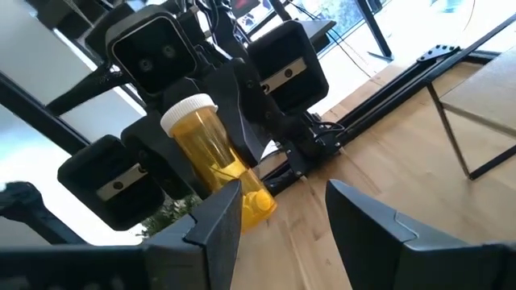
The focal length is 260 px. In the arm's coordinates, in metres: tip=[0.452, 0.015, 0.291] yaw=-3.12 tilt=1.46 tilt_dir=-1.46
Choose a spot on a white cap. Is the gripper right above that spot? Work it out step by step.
White cap: at (199, 101)
Where the gripper would land: below the image
Error right in the image ≈ -0.012 m
Error up in the image ≈ 0.022 m
Image right, in the arm's axes = (cos(yaw), sin(yaw)) = (cos(-3.12), sin(-3.12)) = (-1.000, -0.022)
Image up, in the arm's axes = (-sin(yaw), cos(yaw)) = (0.022, -1.000)
Move = error right · image right + error up · image up = -0.012 · (-1.000, -0.022) + 0.022 · (0.022, -1.000) = (0.012, -0.022) m
New position = tip + move = (0.452, 0.015) + (0.012, -0.022) = (0.464, -0.007) m
Distance to move = √(0.012² + (-0.022)²) = 0.025 m
Lined up (within 0.02 m)? 0.025 ≥ 0.02, so no
